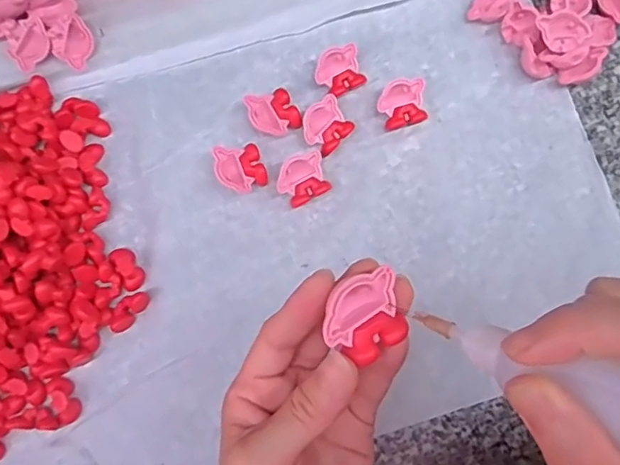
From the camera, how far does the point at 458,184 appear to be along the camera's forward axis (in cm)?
40.2

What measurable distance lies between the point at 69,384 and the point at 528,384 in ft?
1.054

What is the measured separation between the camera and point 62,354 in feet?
1.206

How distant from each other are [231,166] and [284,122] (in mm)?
50

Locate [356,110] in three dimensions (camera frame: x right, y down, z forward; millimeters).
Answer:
(35, -92, 416)

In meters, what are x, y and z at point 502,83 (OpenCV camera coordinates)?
(0.147, -0.114, 0.415)

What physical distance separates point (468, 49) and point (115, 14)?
0.265m

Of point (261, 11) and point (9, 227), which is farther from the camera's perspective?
point (261, 11)

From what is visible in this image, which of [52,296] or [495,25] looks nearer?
[52,296]

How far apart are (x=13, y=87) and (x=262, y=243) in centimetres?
21.4

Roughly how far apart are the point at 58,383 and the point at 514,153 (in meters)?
0.360

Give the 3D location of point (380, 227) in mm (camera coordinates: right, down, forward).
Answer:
(51, -3, 397)

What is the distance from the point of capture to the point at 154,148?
0.408m

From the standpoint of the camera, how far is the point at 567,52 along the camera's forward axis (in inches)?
15.29

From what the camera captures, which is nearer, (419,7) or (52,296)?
(52,296)

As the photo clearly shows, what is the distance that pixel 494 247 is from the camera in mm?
396

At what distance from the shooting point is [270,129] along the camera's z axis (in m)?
0.399

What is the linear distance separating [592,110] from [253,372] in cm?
33.0

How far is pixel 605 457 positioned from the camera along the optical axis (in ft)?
0.513

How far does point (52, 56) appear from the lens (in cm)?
40.4

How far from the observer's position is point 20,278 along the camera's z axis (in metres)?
0.364
